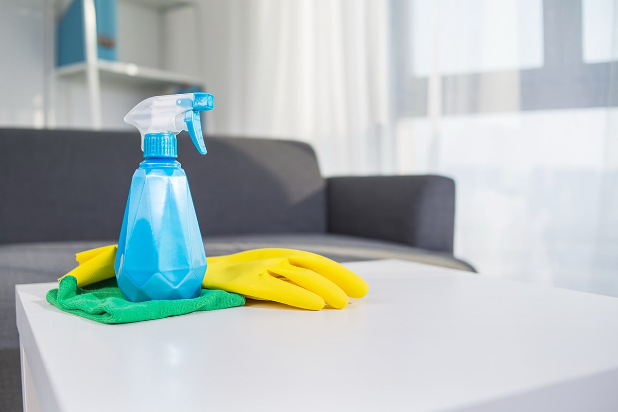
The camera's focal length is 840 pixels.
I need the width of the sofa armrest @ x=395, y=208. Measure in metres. approximately 0.148 metres
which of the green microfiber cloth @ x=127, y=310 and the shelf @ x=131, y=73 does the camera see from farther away the shelf
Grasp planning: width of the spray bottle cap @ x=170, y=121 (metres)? approximately 0.074 metres
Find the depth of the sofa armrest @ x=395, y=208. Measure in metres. approximately 1.927 metres
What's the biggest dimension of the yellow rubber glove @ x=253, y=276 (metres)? approximately 0.323 metres
